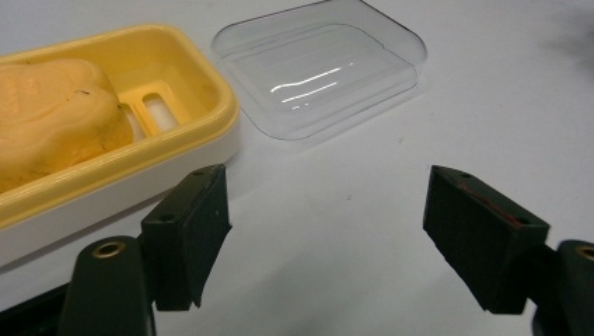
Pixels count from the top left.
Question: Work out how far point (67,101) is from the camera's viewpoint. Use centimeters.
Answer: 11.4

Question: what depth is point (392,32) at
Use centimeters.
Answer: 25.4

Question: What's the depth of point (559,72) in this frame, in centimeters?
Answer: 23.7

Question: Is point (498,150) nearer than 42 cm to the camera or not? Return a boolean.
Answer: true

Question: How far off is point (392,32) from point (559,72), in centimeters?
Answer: 13.3

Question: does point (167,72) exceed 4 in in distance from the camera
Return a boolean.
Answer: true

